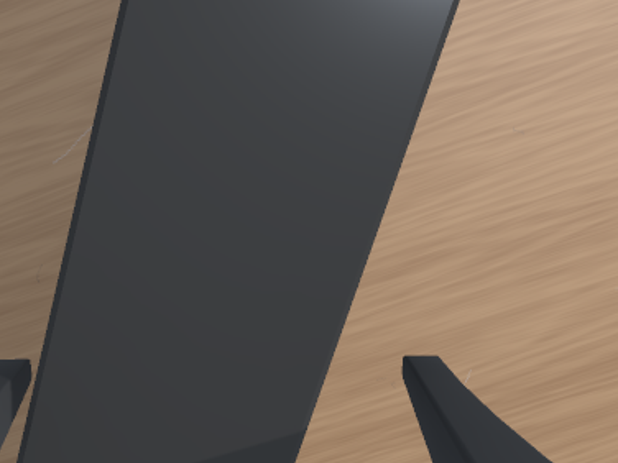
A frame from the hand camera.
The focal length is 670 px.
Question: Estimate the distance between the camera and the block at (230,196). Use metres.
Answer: 0.097 m.

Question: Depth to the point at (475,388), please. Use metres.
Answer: 0.187 m.

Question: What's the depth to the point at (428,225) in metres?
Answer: 0.171 m.

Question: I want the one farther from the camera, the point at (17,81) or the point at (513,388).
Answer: The point at (513,388).

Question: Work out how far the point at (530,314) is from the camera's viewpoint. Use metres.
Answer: 0.181 m.

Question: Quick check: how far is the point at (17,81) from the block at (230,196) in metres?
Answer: 0.086 m.

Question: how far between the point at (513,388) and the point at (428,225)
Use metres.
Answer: 0.053 m.

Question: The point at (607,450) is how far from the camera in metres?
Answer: 0.195 m.

